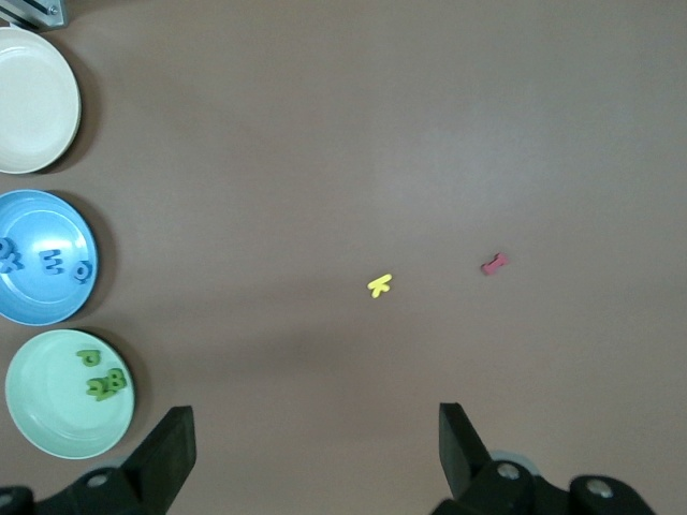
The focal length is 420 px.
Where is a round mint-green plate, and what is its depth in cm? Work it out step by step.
Location: (72, 426)
Opposite edges: (70, 330), (70, 458)
Size in pixels = 458 - 330 = 128 px
Real size: about 19.6 cm
Depth = focal length * real size / size in pixels = 420 * 19.6 / 128 = 64.3 cm
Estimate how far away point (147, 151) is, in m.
0.590
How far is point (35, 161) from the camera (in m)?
0.596
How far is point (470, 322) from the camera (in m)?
0.571
